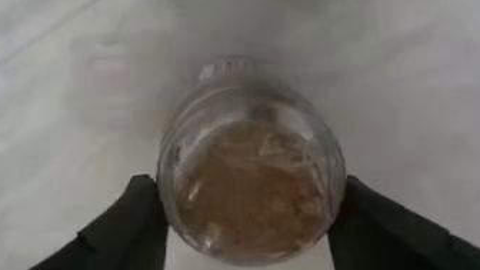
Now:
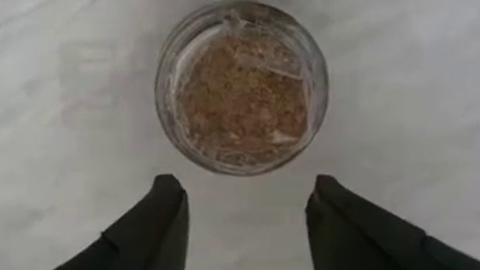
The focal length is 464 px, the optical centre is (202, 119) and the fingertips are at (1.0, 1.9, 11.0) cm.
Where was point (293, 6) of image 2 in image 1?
[326, 16]
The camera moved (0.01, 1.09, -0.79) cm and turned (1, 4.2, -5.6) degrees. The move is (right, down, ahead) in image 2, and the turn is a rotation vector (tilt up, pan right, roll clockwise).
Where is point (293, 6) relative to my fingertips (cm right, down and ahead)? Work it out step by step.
Same point in image 1: (326, 16)
Lens distortion: small
With the camera's turn undone = (326, 16) rotated by (-1, -4.2, 5.6) degrees = (299, 37)
Disparity in y = 37 - 6 = 31 px
Pixels from centre = 37 - 119 = -82 px
Depth = (focal length · move down - pixels from centre · move ahead) / disparity = (464 · 1.09 - (-82) · (-0.79)) / 31 = (505.76 - 64.78) / 31 = 440.98 / 31 = 14.2 cm
Right of the camera = (x - centre x) · depth / focal length = (293 - 202) · 14.2 / 464 = 2.8 cm
Down from the camera = (y - centre y) · depth / focal length = (6 - 119) · 14.2 / 464 = -3.5 cm
From the fingertips = (right, down, depth) - fingertips = (2.8, -3.5, 14.2) - (1.0, 1.9, 11.0) = (1.8, -5.4, 3.2) cm
Is that point where the fingertips would close? no
